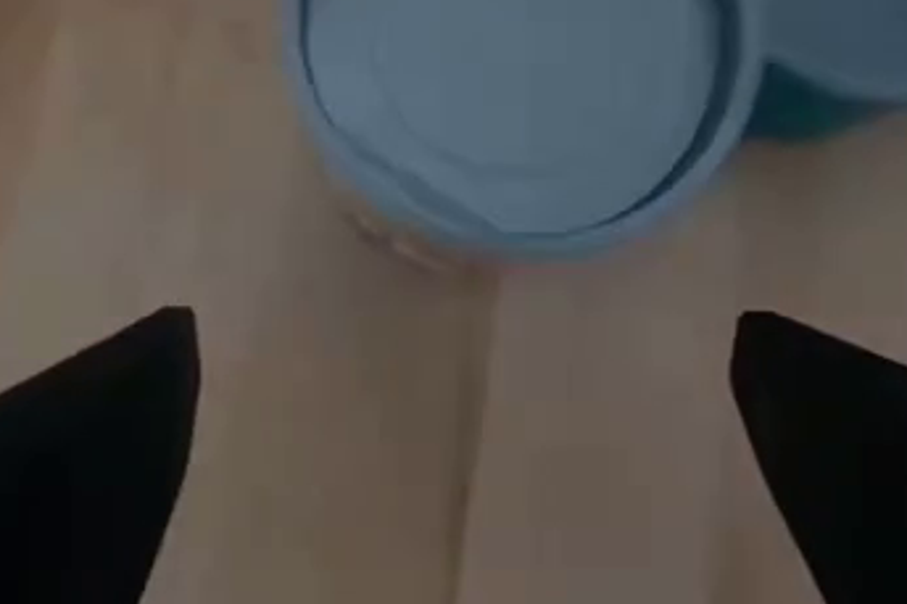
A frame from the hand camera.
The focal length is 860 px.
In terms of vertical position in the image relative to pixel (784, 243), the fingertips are further down.
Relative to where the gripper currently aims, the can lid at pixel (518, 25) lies 0.2 inches right and 1.6 inches up.
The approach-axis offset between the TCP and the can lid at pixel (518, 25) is 0.7 inches.
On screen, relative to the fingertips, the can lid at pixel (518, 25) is higher.
